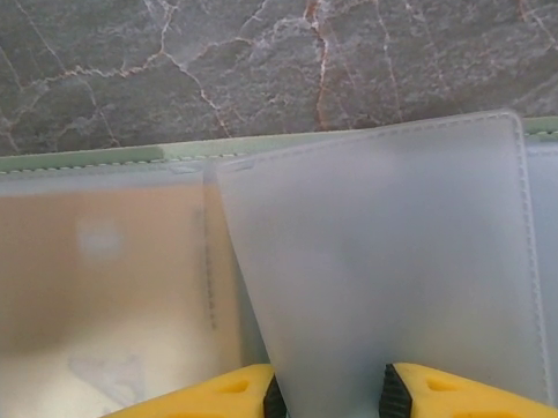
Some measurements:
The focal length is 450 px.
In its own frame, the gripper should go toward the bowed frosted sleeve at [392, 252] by 1.0 cm to the right and 2.9 cm up.
